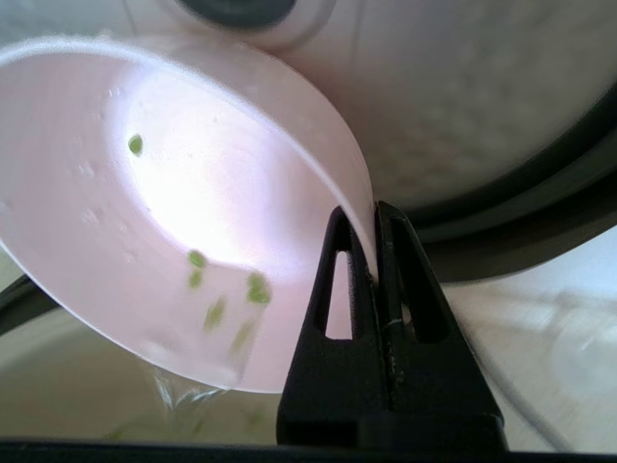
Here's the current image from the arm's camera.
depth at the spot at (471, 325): 442 mm
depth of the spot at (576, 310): 431 mm
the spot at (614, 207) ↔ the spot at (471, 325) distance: 332 mm
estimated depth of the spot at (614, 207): 138 mm
